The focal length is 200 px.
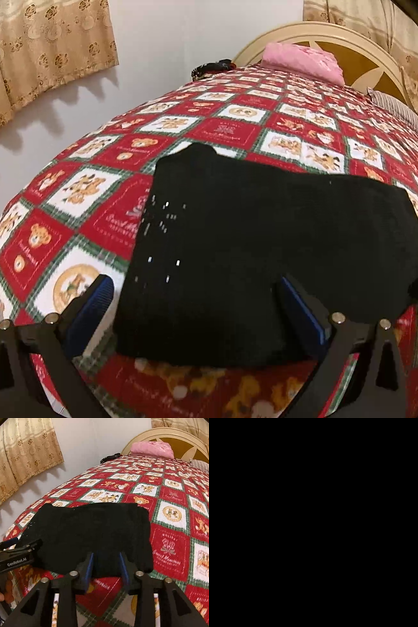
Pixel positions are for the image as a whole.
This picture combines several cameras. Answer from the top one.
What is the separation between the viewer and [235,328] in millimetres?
92

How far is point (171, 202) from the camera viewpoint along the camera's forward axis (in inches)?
5.66

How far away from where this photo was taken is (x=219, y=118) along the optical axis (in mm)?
333

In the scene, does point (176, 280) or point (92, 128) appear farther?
point (92, 128)

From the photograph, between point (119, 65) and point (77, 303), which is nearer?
point (77, 303)

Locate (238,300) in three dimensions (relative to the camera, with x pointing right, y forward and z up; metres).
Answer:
(0.017, 0.100, -0.051)

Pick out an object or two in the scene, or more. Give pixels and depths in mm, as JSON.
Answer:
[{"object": "black pants", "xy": [232, 257], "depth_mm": 117}, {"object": "red teddy bear blanket", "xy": [77, 199], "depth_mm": 189}]

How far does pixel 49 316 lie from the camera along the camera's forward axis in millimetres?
55

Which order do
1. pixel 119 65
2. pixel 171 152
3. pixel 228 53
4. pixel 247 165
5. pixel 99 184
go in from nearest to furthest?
pixel 247 165 < pixel 99 184 < pixel 171 152 < pixel 119 65 < pixel 228 53

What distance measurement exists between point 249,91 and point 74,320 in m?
0.590

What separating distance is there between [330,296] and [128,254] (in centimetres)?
15.0

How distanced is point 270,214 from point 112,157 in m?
0.222

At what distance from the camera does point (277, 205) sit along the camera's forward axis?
14.5 centimetres

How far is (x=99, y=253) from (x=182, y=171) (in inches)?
3.93

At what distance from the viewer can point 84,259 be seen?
0.141m

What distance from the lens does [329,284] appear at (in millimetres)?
103

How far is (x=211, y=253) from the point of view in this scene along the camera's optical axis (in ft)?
0.388

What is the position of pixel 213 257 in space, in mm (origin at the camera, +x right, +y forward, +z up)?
(3, 117, -29)
